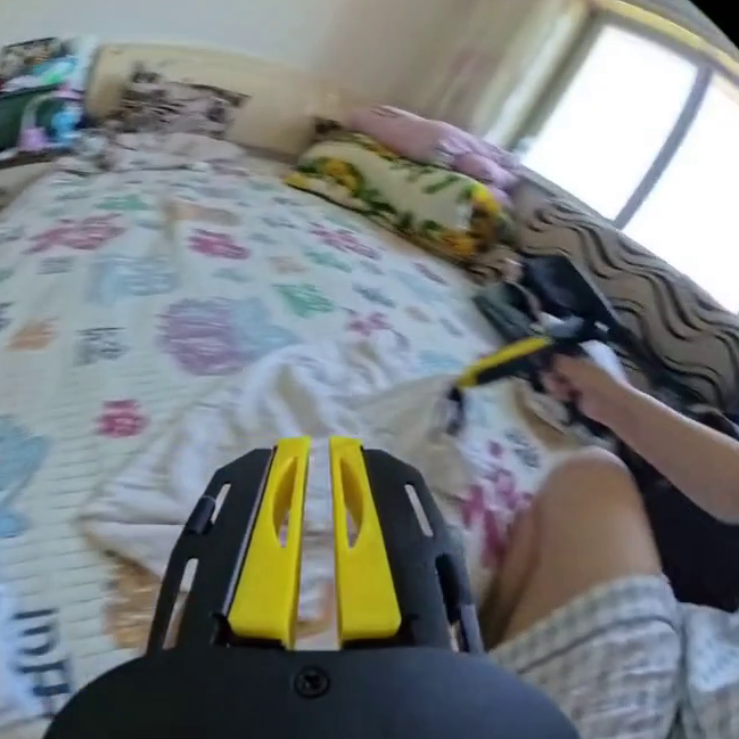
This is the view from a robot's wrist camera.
The camera sees the spot at pixel (433,346) at a depth of 651 millimeters.
Relative to the camera, the spot at pixel (493,309) is deeper than the spot at pixel (272,344) by 586 millimeters.
The spot at pixel (310,165) is at a depth of 1405 millimeters.
The range from the camera to the spot at pixel (172,401) is 302 millimeters.
